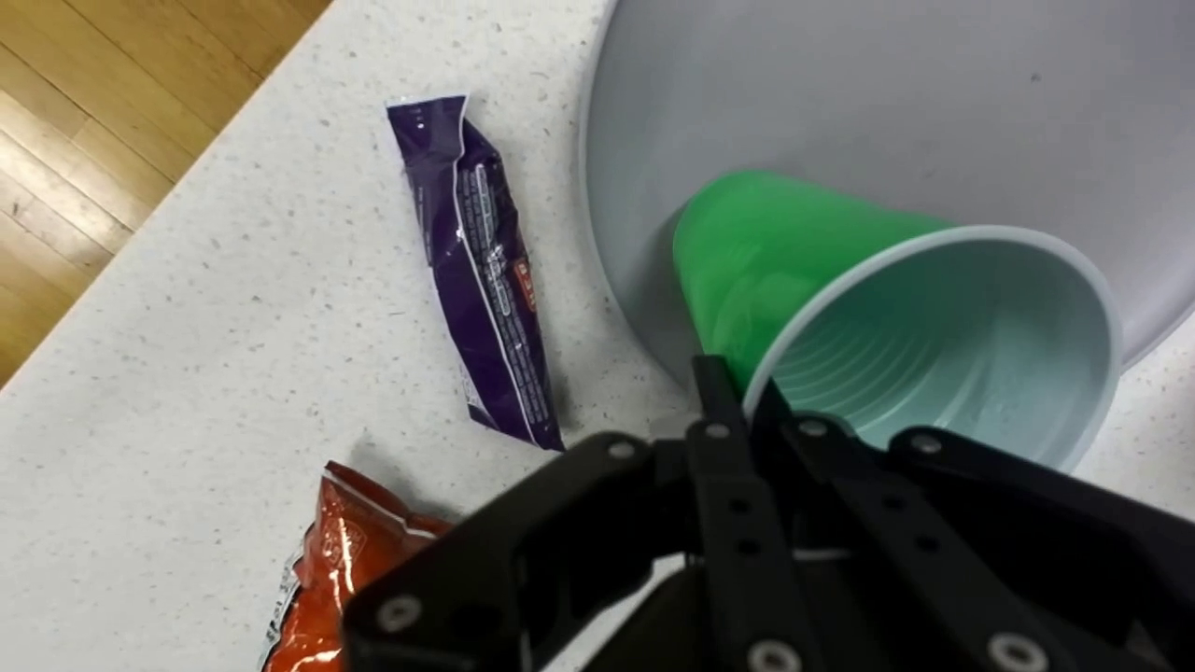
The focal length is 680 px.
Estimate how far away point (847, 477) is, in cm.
10.5
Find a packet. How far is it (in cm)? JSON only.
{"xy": [467, 211], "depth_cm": 23.1}
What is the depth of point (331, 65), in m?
0.239
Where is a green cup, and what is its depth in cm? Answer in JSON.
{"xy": [915, 320], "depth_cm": 19.8}
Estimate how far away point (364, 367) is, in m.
0.290
